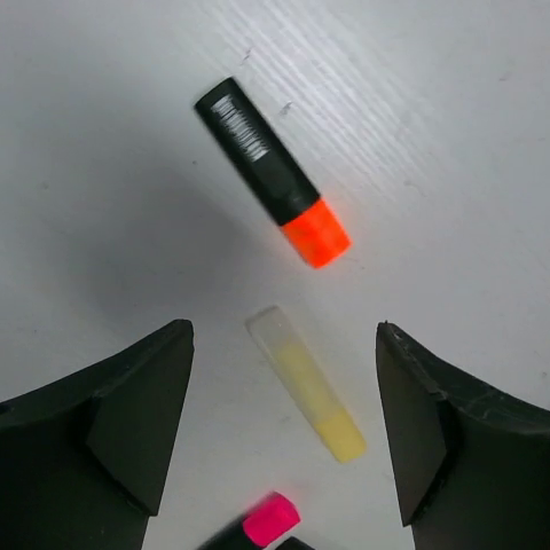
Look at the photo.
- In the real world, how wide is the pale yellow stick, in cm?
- 2.5 cm
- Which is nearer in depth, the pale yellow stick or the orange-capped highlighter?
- The orange-capped highlighter
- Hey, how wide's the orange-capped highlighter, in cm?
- 2.7 cm
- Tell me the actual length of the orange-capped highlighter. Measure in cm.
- 10.6 cm
